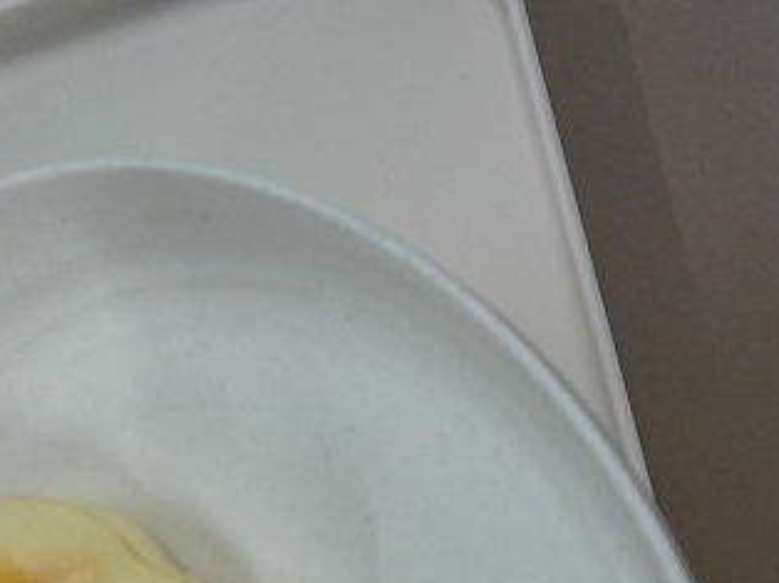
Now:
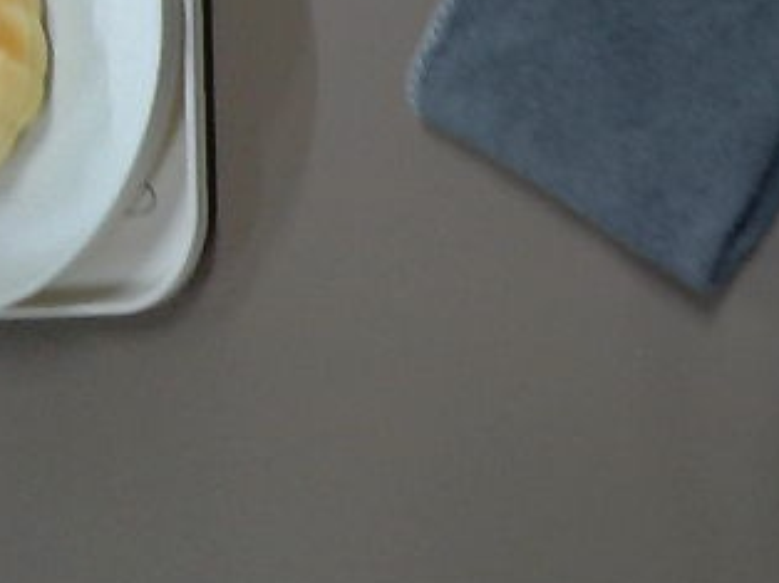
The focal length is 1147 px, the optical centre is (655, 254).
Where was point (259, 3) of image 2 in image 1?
[713, 348]
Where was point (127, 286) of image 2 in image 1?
out of view
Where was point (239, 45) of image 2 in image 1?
[688, 424]
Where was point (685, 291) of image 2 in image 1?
out of view
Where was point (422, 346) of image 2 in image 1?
out of view
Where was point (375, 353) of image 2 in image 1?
out of view
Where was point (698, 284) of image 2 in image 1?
out of view
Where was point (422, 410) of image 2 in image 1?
out of view
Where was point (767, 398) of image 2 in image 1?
out of view
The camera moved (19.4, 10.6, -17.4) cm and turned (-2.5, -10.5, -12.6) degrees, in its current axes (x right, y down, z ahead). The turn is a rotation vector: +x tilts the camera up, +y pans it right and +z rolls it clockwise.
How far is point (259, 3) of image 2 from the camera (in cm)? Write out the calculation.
Match in image 1: (713, 348)
Lens distortion: small
Without the rotation = (713, 348) rotated by (2.5, 10.5, 12.6) degrees = (909, 334)
Parallax in x = 909 − 259 = 650 px
Pixels from centre = 909 − 655 = 254 px
Depth = (focal length × move right − pixels from centre × move ahead) ÷ parallax = (1147 × 19.4 − 254 × (-17.4)) ÷ 650 = (22251.8 − (-4419.6)) ÷ 650 = 26671.4 ÷ 650 = 41.0 cm
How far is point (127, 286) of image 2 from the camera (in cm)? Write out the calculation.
Match in image 1: out of view, so can't triangulate
Depth ≈ 42.6 cm
